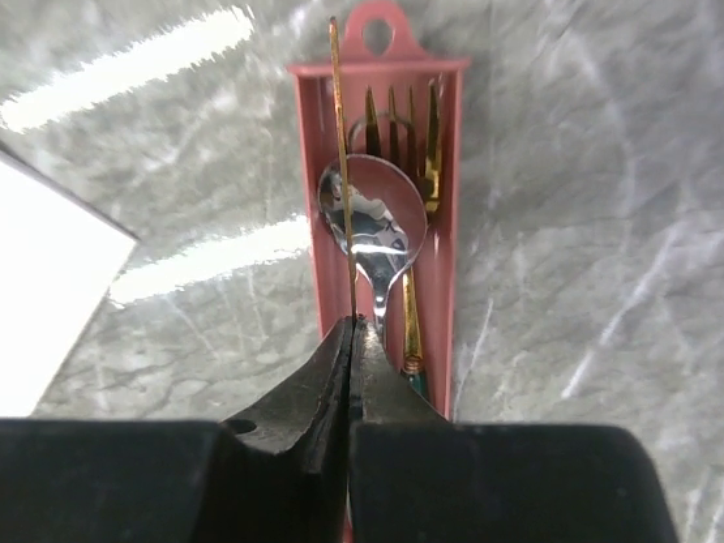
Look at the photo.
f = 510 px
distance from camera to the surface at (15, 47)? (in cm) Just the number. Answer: 16.6
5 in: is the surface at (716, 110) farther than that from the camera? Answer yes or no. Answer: Yes.
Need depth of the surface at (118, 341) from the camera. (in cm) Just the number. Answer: 21.5
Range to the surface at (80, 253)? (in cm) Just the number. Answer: 19.7
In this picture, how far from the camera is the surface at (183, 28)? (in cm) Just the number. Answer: 16.0
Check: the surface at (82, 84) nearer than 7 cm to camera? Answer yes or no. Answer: No.
